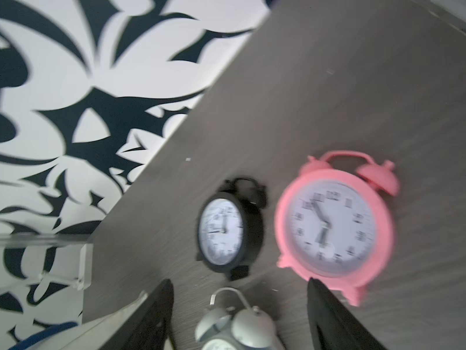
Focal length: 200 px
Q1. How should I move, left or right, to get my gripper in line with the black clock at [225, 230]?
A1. left

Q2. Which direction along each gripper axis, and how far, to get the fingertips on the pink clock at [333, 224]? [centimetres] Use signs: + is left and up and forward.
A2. [-8.2, -3.5, 8.7]

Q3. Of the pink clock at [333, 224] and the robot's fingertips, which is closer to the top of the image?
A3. The pink clock at [333, 224]

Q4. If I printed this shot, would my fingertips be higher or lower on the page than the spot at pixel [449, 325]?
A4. Higher

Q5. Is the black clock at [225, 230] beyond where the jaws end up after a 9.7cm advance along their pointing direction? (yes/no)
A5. Yes

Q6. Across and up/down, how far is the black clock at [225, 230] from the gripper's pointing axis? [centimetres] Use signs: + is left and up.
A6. [3.0, -9.6]

